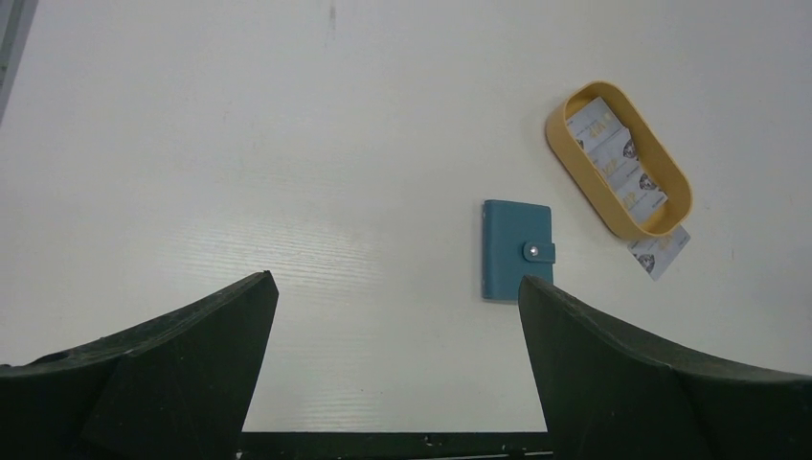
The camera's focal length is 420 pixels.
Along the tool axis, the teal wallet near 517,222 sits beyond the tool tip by 20.5 centimeters.
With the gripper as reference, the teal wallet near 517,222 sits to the right.
